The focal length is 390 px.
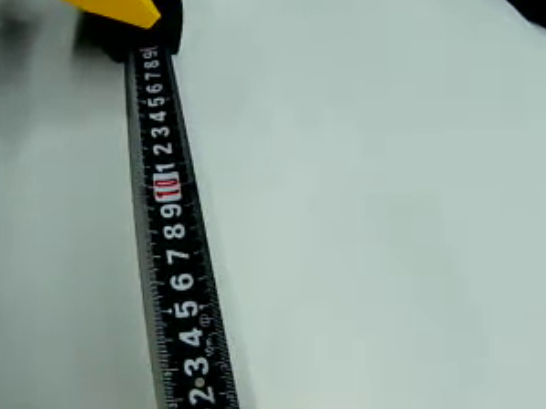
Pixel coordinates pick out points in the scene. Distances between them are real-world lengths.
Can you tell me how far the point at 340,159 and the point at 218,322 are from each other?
0.328ft

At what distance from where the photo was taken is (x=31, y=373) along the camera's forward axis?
118 mm

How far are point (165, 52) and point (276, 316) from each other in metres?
0.148

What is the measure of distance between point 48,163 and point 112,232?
0.054 meters

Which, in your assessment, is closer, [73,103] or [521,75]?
[73,103]

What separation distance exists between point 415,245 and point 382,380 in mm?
60

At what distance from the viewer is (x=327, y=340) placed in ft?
0.459

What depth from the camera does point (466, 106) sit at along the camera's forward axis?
21.3cm

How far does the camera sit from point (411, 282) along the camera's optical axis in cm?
15.5

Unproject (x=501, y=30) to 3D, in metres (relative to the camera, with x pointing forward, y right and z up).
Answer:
(0.279, 0.210, 0.158)

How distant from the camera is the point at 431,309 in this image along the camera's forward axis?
150 mm

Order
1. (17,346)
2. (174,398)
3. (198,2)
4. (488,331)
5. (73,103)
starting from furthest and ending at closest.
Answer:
(198,2)
(73,103)
(488,331)
(17,346)
(174,398)

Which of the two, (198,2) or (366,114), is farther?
(198,2)

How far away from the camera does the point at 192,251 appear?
12.7cm

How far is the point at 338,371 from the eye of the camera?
0.134 m

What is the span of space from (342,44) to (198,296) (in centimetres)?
18.2

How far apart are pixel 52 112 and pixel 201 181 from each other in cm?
9.6

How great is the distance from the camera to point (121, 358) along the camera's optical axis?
12.6cm

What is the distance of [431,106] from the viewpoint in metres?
0.208

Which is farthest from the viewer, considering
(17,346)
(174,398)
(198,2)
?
(198,2)

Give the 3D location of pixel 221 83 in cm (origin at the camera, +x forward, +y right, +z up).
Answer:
(19.9, -2.6, 6.5)

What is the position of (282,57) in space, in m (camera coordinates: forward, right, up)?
(0.213, 0.007, 0.085)

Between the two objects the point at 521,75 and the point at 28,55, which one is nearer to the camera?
the point at 28,55
